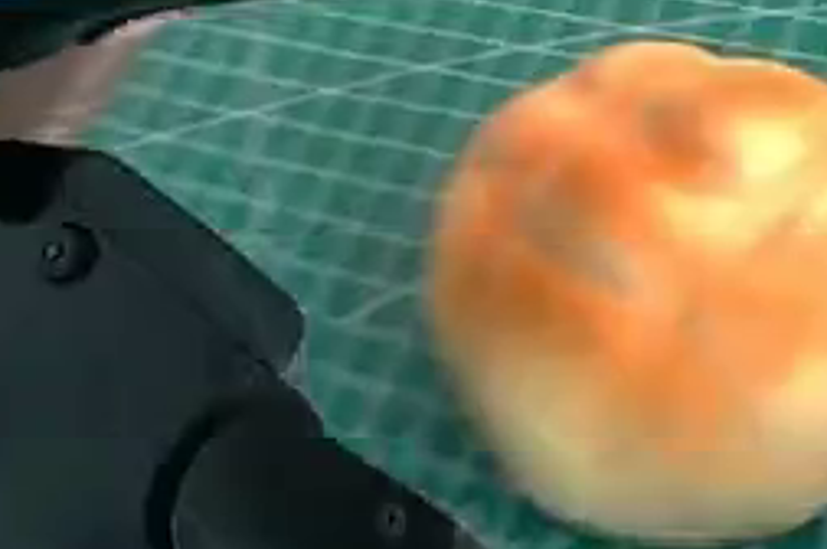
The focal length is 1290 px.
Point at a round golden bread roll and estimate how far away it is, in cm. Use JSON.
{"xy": [684, 289], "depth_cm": 16.5}
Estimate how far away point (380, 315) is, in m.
0.225
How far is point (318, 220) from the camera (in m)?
0.239
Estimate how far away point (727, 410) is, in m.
0.161
